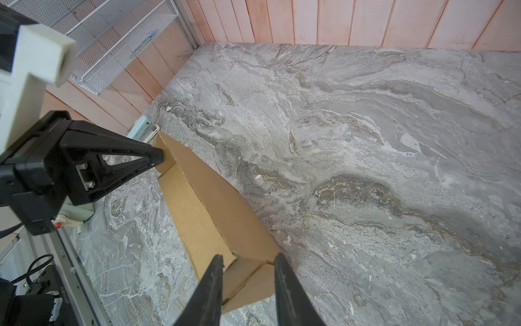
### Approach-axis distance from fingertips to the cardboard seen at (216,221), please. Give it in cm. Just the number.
4.3

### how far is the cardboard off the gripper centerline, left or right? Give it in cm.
2.7 left

